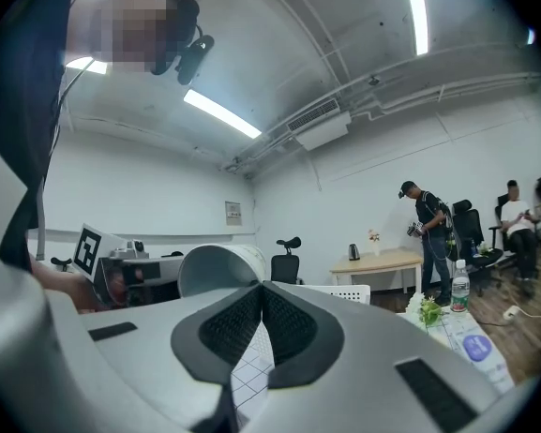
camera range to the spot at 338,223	2.47m
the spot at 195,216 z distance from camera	2.56m
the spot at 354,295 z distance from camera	0.43m
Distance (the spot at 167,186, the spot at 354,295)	2.96m
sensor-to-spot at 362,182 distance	2.25m
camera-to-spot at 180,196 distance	2.40m
